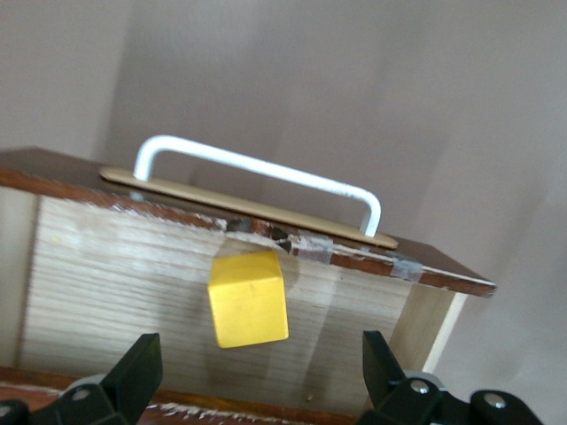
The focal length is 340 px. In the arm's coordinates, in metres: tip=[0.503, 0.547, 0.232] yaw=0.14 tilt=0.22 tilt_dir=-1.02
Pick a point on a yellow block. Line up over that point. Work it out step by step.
Yellow block: pixel (249, 298)
Spot straight below the gripper: (259, 279)
Offset right in the image: about -0.008 m
Offset up in the image: about -0.012 m
Image right, in the arm's axes = (cos(yaw), sin(yaw)) = (cos(0.14), sin(0.14)) = (0.990, 0.140)
Image up, in the arm's axes = (-sin(yaw), cos(yaw)) = (-0.140, 0.990)
Move = offset right * image right + offset up * image up = -0.008 * (0.990, 0.140) + (-0.012) * (-0.140, 0.990) = (-0.006, -0.013) m
Target = tip + move = (0.503, 0.547) + (-0.006, -0.013) = (0.497, 0.534) m
Distance to move = sqrt((-0.006)^2 + (-0.013)^2) = 0.014 m
Lined up already (within 0.02 m)? 0.014 < 0.02, so yes
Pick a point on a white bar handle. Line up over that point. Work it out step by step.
White bar handle: pixel (258, 167)
Spot straight below the gripper: (259, 279)
Offset right in the image: about 0.001 m
Offset up in the image: about 0.067 m
Image right, in the arm's axes = (cos(yaw), sin(yaw)) = (cos(0.14), sin(0.14)) = (0.990, 0.140)
Image up, in the arm's axes = (-sin(yaw), cos(yaw)) = (-0.140, 0.990)
Move = offset right * image right + offset up * image up = 0.001 * (0.990, 0.140) + 0.067 * (-0.140, 0.990) = (-0.008, 0.066) m
Target = tip + move = (0.503, 0.547) + (-0.008, 0.066) = (0.495, 0.613) m
Distance to move = sqrt((-0.008)^2 + 0.066^2) = 0.066 m
Lined up already (within 0.02 m)? 0.066 >= 0.02, so no
